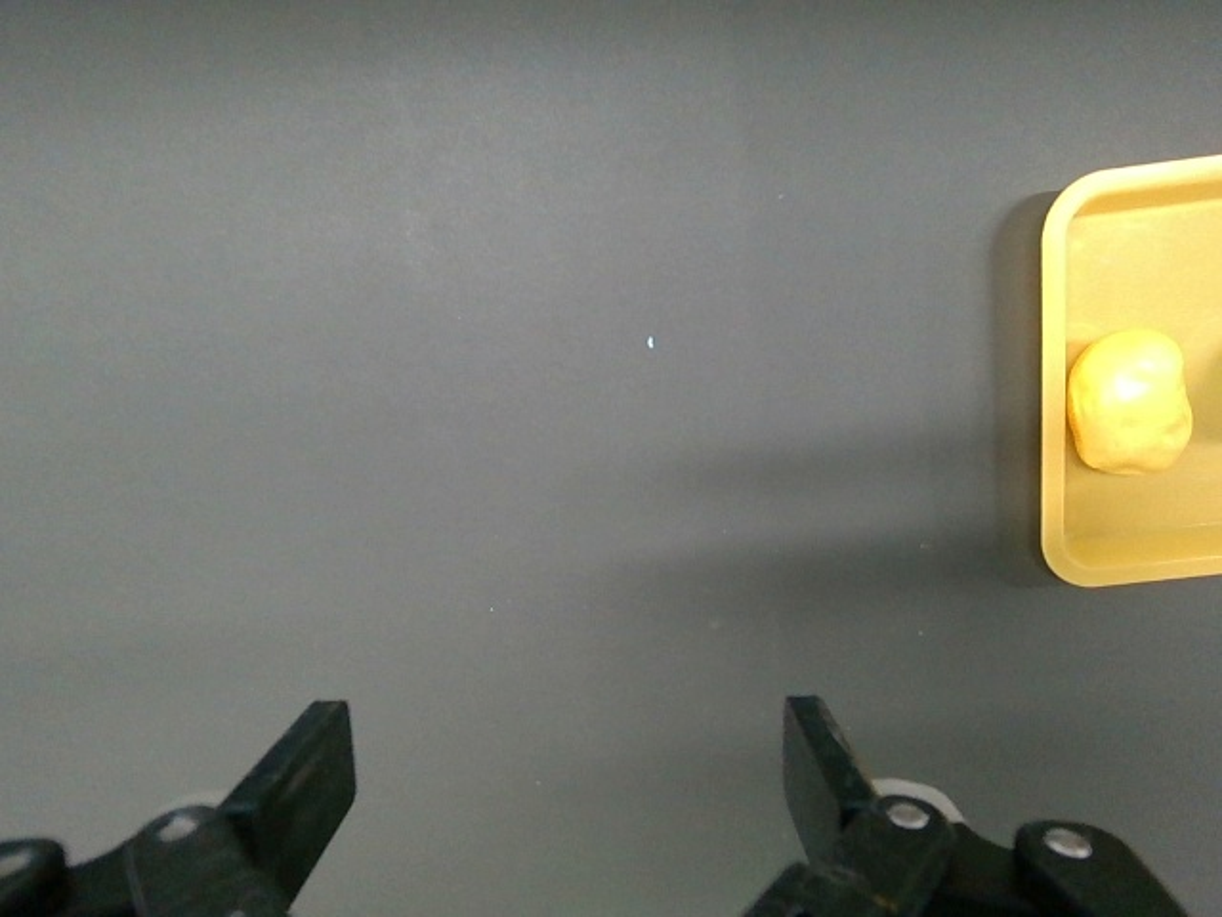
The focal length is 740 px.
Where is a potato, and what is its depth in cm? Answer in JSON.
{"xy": [1129, 400], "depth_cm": 43.8}
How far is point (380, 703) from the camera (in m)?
0.540
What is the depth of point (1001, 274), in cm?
47.0
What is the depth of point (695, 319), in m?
0.480
